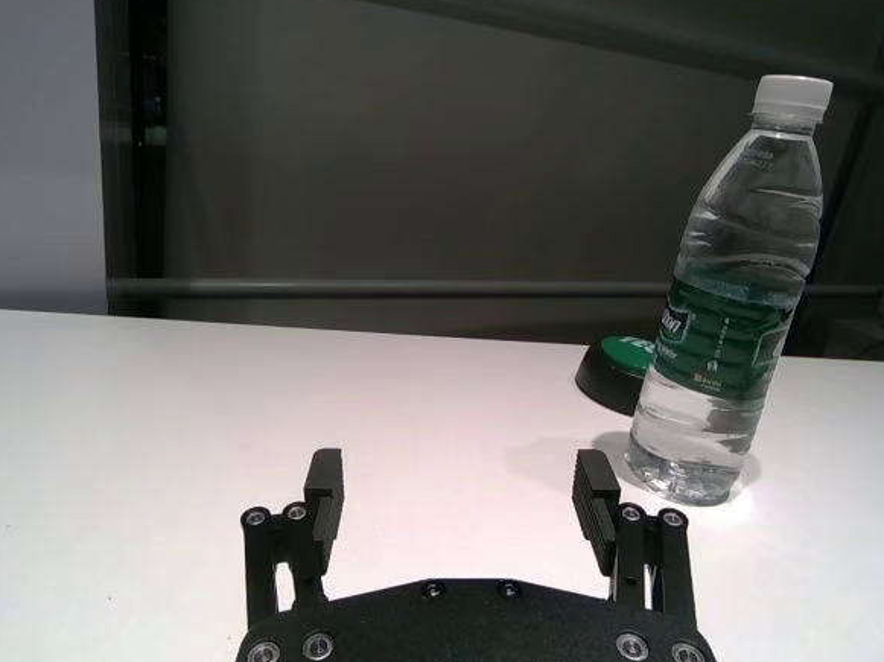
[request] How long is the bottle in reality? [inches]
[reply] Somewhere around 8.5 inches.
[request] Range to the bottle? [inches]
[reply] That's 11.0 inches.
